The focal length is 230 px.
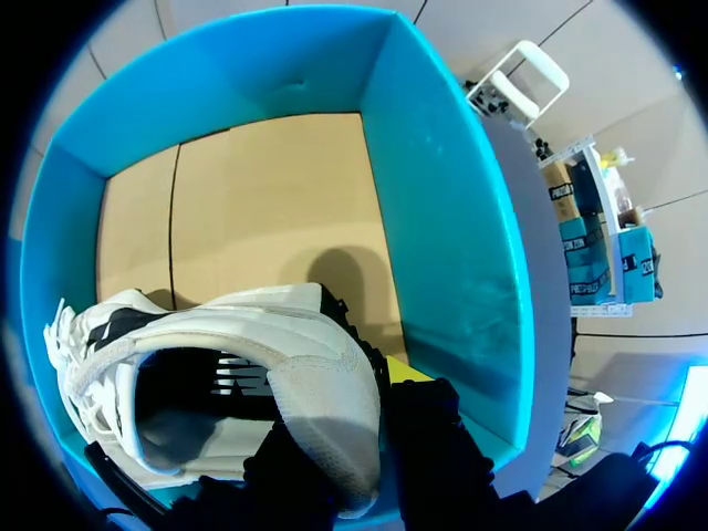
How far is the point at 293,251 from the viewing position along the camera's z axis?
7.58 inches

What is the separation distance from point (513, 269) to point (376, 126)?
17.5cm

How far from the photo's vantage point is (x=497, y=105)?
1400 millimetres

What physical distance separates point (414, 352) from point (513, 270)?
0.434ft

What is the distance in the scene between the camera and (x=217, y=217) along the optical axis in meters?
0.177

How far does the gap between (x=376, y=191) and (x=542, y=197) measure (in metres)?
0.291

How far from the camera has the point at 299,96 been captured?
0.568ft

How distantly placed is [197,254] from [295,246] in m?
0.096

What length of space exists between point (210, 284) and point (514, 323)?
8.66 inches

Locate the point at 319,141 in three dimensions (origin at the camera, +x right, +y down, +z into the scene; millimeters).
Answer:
(-51, -132, 205)

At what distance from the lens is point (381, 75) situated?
146 mm

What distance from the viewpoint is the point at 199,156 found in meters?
0.173

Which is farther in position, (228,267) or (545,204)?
(545,204)

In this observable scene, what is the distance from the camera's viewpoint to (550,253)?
0.918ft

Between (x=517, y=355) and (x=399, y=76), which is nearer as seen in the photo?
(x=517, y=355)

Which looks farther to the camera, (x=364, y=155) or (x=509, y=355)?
(x=364, y=155)

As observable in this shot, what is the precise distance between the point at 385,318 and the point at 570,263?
3.801 ft

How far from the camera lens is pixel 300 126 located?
20.1cm

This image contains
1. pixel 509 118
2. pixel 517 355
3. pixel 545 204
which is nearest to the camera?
pixel 517 355

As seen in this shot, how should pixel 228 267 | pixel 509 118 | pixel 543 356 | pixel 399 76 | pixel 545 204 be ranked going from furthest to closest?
pixel 509 118 > pixel 545 204 > pixel 543 356 > pixel 228 267 > pixel 399 76

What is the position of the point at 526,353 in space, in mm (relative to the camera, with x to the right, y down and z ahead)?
(65, 34, 77)

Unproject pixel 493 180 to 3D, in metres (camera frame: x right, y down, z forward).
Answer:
(0.052, -0.038, 0.082)

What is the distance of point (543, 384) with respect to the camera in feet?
0.841
